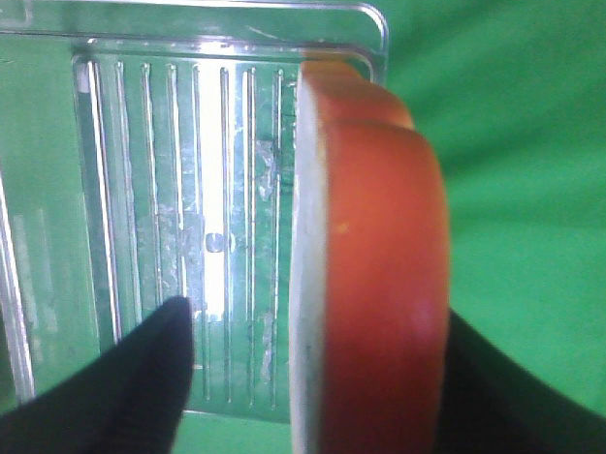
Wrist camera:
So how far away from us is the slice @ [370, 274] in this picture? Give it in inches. 2.7
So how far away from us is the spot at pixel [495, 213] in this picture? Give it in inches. 7.3
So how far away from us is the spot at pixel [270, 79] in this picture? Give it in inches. 7.1
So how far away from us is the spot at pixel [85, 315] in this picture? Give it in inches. 9.3
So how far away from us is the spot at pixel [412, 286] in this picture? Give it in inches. 2.7
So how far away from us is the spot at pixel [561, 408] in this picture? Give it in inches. 3.0
